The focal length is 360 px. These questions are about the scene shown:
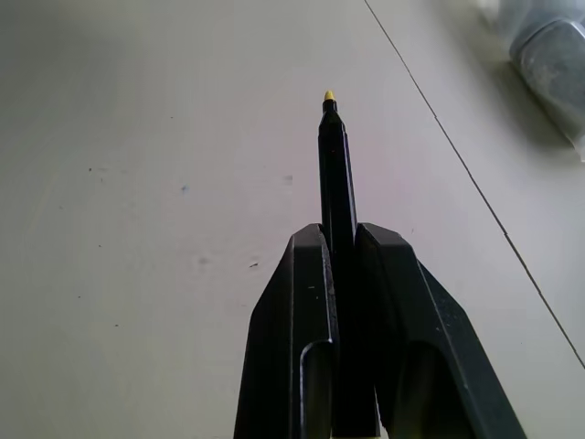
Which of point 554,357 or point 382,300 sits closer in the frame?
point 382,300

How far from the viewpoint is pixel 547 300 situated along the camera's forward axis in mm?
237

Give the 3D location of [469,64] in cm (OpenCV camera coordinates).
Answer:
(17.6, -15.0, 34.6)

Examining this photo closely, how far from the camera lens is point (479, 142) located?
0.30 meters

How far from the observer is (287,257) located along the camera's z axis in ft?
0.25

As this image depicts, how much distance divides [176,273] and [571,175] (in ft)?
1.06

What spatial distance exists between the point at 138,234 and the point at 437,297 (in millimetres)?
181

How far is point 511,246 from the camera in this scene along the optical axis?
0.25 meters

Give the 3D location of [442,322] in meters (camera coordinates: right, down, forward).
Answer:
(0.026, 0.018, 0.061)

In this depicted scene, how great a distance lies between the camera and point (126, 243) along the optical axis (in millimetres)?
202

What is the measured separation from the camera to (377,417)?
0.227 ft

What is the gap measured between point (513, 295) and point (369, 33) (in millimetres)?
262

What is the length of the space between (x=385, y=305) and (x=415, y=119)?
268 mm

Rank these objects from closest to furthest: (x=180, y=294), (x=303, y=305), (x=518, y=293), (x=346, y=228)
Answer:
(x=303, y=305), (x=346, y=228), (x=180, y=294), (x=518, y=293)

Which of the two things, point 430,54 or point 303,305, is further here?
point 430,54

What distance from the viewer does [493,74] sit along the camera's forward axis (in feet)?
1.13

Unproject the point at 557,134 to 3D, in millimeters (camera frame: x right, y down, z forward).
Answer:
(241, -76, 320)

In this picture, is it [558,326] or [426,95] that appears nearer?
[558,326]

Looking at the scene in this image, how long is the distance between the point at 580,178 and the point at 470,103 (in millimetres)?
111

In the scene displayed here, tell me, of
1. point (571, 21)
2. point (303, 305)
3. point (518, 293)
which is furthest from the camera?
point (571, 21)

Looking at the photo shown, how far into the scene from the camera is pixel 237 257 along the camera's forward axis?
0.21m

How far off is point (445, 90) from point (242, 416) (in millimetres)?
339

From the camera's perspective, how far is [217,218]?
220 millimetres
